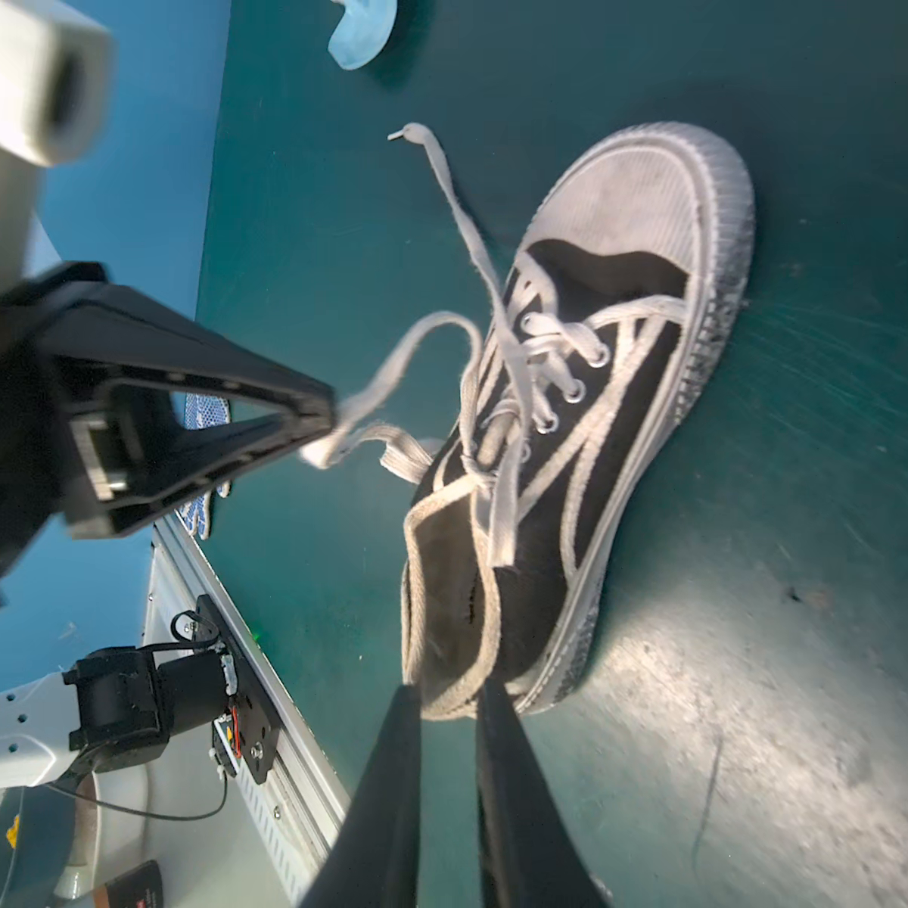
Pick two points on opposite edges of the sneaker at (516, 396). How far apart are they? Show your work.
Real span ~ 21.6 cm
Edges: (427, 717), (584, 155)
Apparent span = sqrt((584 - 427)**2 + (717 - 155)**2) = 584 px
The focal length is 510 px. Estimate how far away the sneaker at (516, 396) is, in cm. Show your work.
Depth = focal length * real span / apparent span = 510 * 21.6 / 584 = 18.9 cm
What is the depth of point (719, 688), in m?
0.199
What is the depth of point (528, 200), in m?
0.269
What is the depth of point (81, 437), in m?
0.139
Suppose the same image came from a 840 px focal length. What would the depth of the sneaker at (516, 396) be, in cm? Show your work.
Depth = focal length * real span / apparent span = 840 * 21.6 / 584 = 31.1 cm
